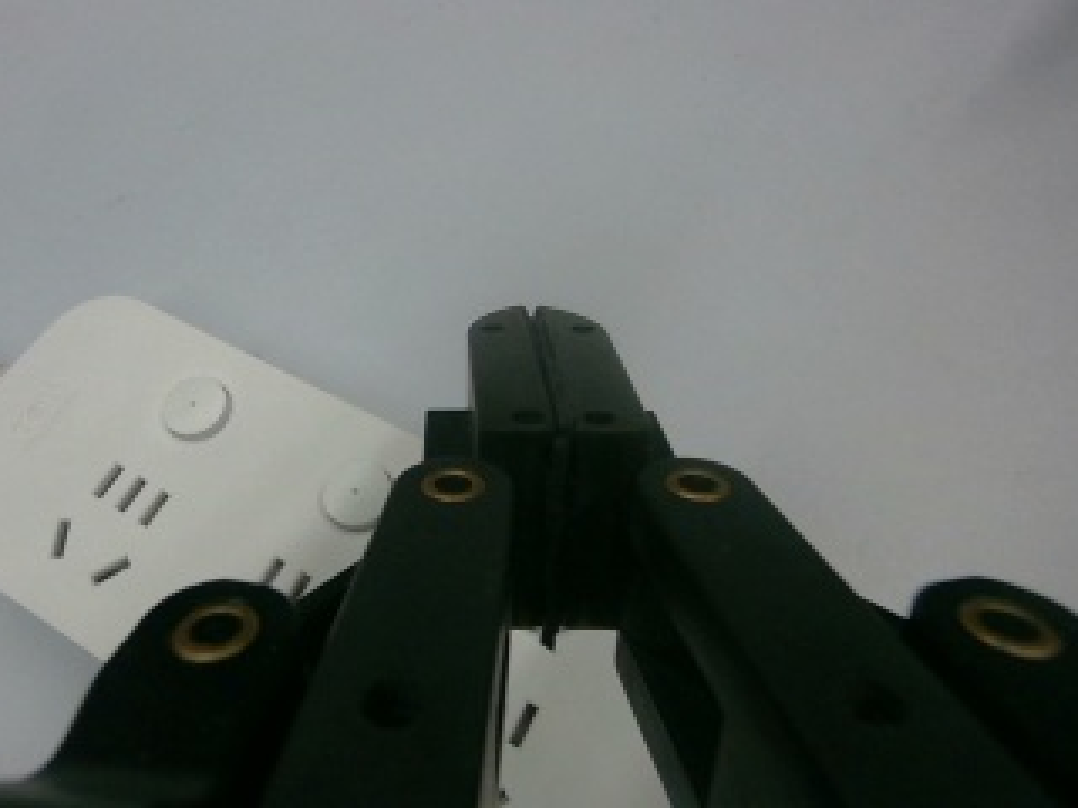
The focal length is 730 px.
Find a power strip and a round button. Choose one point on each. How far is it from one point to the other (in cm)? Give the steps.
Power strip: pixel (149, 469), depth ~ 15.4 cm
Round button: pixel (197, 398), depth ~ 15.9 cm
Offset in the image plane ~ 1.7 cm
Depth offset = 15.9 - 15.4 = 0.5 cm
Straight-line distance = sqrt(offset in the image plane**2 + depth offset**2) = sqrt(1.7**2 + 0.5**2) = 1.8 cm
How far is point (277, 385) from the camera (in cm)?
16.2
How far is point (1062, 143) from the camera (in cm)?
21.8
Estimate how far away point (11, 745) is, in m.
0.159
